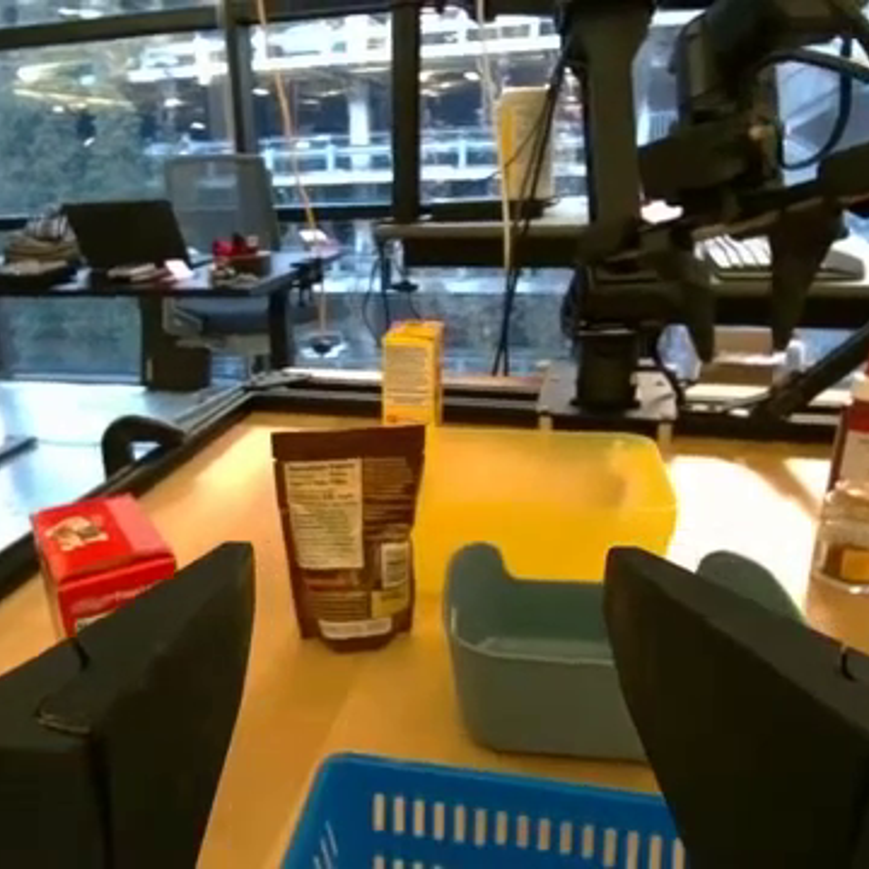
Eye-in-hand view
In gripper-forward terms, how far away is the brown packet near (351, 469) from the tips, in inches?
approx. 10.9in

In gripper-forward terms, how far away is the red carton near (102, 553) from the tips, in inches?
approx. 6.2in

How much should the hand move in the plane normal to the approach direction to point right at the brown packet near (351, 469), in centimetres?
1.3cm to the left and 9.5cm down

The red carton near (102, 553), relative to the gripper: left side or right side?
left

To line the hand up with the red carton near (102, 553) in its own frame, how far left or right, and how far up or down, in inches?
4.0in to the left and 3.1in down

